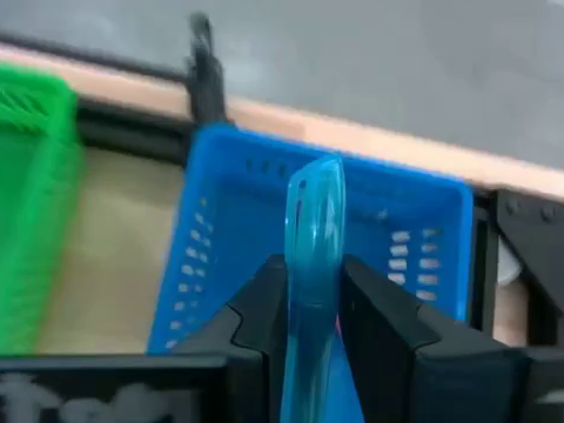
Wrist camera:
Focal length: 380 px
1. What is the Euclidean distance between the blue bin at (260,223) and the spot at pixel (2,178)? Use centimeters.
Approximately 13 centimeters.
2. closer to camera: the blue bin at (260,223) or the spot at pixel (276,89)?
The blue bin at (260,223).
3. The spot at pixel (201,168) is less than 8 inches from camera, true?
Yep.
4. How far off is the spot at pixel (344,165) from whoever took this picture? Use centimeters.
Approximately 15 centimeters.
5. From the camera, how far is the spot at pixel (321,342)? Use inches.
Approximately 4 inches.
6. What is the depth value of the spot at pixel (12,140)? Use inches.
Approximately 7 inches.
